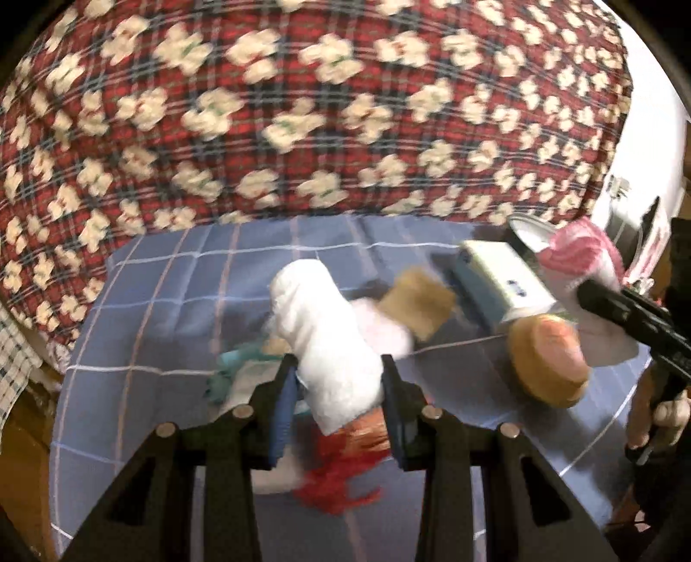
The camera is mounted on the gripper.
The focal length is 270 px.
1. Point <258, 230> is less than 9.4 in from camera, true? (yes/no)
No.
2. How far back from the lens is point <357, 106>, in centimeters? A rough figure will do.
Roughly 29 cm.
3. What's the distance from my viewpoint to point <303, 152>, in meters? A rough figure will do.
Roughly 0.33 m.
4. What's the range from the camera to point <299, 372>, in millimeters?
Roughly 106 mm.
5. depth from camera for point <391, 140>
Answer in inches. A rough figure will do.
Roughly 13 in.
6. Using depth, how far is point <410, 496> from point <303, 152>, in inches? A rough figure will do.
Roughly 16 in.
